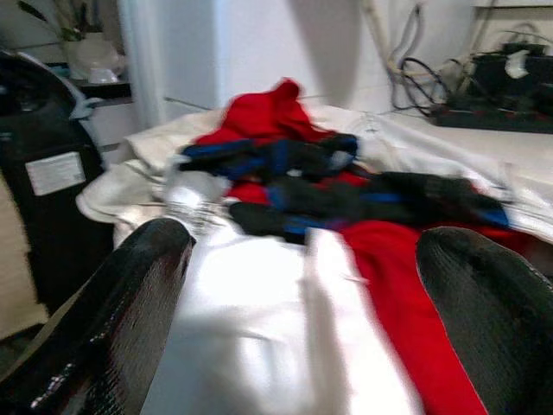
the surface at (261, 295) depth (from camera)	174 mm
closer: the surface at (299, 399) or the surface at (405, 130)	the surface at (299, 399)
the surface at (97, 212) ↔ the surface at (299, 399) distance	315 mm
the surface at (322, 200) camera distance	237 mm
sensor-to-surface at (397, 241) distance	225 mm
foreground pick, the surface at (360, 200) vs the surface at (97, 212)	the surface at (360, 200)
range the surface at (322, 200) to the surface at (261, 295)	88 mm
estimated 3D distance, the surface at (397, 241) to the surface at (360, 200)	43 mm
